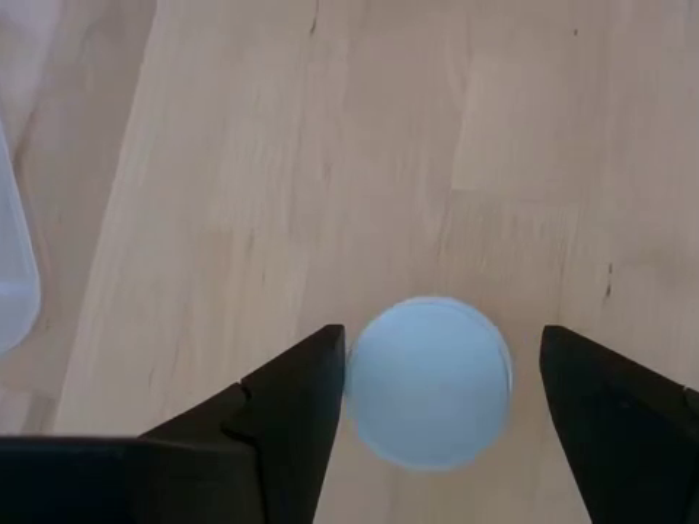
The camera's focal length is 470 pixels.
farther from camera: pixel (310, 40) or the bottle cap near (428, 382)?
I think pixel (310, 40).
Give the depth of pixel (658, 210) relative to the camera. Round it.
Roughly 15 cm.
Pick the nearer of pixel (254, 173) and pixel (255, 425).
Pixel (255, 425) is closer to the camera.
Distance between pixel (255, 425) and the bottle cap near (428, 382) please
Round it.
Around 5 cm.
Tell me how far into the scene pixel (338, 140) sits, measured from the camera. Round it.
Roughly 18 cm from the viewpoint.
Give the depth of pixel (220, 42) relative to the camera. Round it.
I'd estimate 20 cm.
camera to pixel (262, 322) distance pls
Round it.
Roughly 18 cm from the viewpoint.
